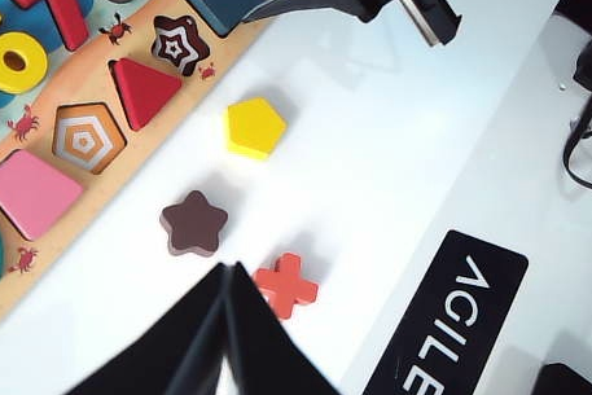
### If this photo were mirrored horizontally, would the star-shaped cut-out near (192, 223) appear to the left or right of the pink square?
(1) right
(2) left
(2) left

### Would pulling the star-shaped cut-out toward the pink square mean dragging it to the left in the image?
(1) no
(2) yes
(2) yes

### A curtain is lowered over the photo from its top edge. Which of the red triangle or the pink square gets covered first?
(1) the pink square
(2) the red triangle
(2) the red triangle

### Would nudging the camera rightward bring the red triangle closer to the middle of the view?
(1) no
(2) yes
(1) no

